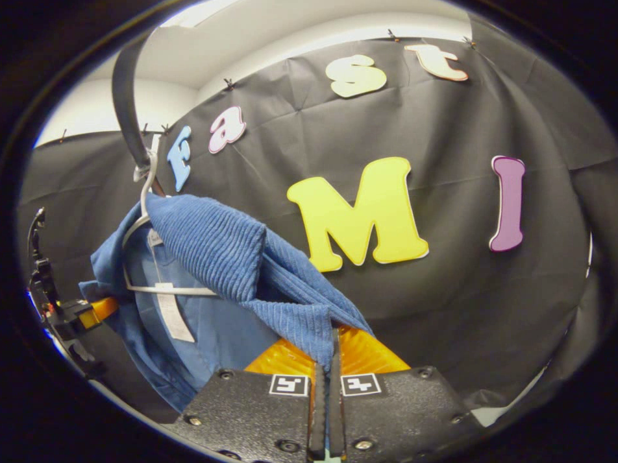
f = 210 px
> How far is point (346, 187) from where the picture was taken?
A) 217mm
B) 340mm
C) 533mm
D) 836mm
C) 533mm
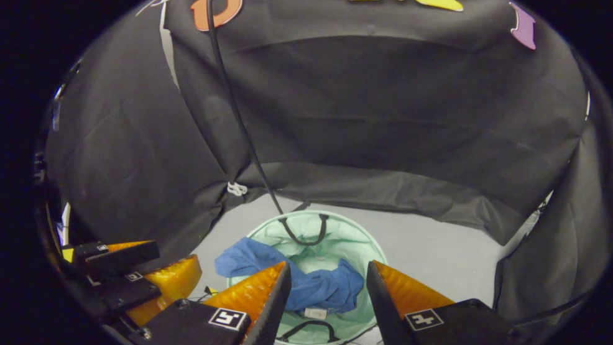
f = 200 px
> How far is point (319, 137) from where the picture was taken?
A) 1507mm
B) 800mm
B) 800mm
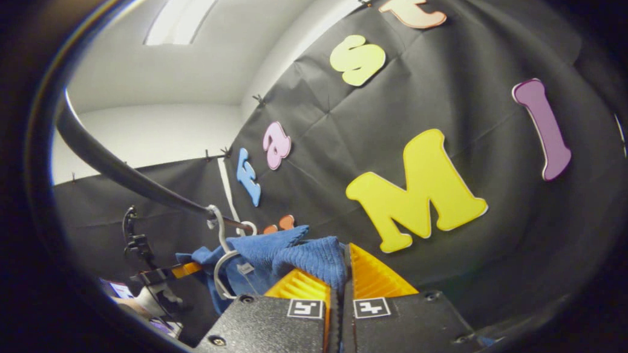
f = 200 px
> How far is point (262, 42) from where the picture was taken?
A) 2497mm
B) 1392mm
B) 1392mm
